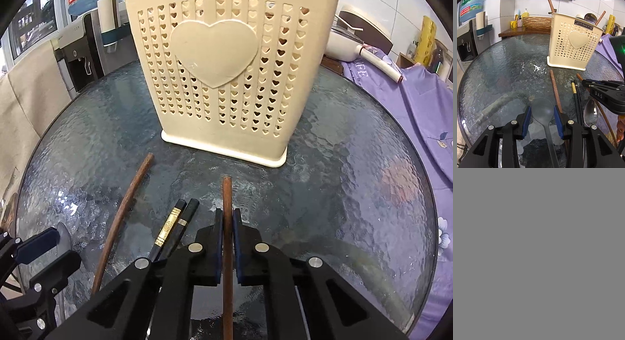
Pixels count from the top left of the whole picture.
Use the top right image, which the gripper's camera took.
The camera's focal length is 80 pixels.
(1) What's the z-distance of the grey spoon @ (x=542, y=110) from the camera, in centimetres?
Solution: It's roughly 12.3 centimetres from the lens.
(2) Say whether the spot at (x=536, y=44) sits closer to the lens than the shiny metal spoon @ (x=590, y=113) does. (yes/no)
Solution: No
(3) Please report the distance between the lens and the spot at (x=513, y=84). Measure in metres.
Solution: The camera is 0.181 metres from the spot at (x=513, y=84).
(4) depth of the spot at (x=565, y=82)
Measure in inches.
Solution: It's roughly 7.8 inches from the lens.
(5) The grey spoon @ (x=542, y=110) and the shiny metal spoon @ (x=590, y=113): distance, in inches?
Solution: Looks like 4.2 inches.
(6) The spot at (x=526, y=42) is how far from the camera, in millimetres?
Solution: I'd say 381 millimetres.
